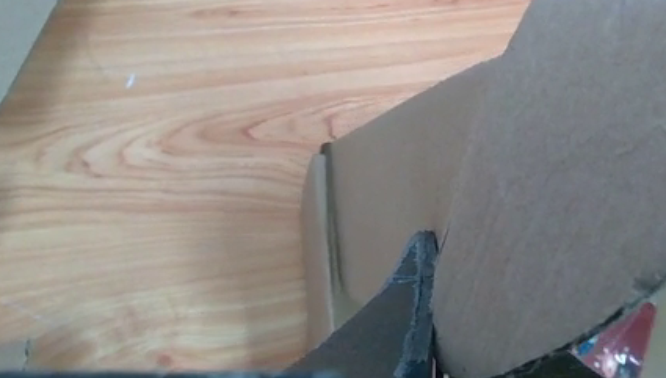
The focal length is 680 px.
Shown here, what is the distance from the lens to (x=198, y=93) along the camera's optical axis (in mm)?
336

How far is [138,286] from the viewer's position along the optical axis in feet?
0.977

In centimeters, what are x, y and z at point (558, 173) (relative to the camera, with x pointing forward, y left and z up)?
(8.5, -3.0, 0.2)

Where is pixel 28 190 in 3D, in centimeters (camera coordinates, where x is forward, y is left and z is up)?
(30.5, 12.4, 0.0)

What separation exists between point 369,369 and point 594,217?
32 mm

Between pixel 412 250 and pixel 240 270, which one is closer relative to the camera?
pixel 412 250

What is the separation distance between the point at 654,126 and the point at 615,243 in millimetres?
14

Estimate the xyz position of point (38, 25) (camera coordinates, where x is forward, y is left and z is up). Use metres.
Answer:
(0.290, 0.115, 0.065)

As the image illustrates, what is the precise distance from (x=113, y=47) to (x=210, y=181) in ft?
0.262

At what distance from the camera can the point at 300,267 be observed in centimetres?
31.3

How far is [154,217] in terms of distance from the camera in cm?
31.0

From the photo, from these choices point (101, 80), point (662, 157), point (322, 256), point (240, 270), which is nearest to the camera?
point (662, 157)

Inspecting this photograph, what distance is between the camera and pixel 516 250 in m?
0.089

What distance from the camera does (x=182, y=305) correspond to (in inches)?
11.74

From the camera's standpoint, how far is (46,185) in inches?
12.05

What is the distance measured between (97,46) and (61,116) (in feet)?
0.130

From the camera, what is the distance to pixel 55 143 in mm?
314

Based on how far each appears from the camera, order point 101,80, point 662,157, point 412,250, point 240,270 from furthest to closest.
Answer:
point 101,80 > point 240,270 > point 412,250 > point 662,157

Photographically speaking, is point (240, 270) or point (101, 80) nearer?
point (240, 270)

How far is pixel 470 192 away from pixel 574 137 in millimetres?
23

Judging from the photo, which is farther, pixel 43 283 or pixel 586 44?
pixel 43 283

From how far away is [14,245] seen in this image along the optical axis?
295 millimetres

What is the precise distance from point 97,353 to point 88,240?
47 millimetres
